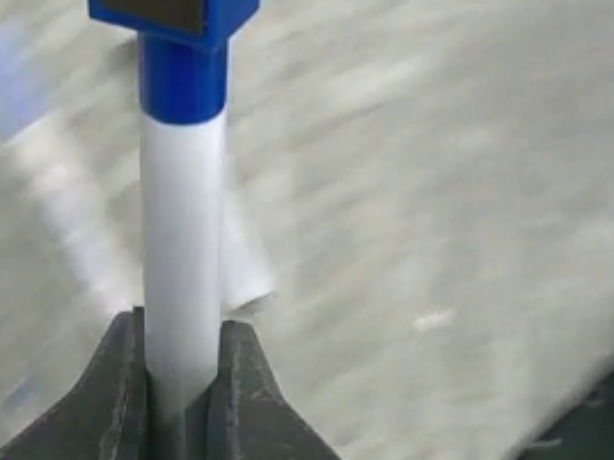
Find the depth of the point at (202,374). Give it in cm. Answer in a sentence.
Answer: It's 11.1 cm away.
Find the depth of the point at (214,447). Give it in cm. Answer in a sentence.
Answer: It's 9.0 cm away.
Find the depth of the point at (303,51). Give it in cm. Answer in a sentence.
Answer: It's 34.2 cm away.
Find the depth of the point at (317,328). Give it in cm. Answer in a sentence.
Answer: It's 33.1 cm away.
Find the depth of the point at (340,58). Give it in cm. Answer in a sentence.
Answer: It's 35.3 cm away.
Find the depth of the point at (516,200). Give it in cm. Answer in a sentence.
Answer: It's 40.9 cm away.
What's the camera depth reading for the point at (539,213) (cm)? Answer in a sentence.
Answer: The depth is 41.8 cm.
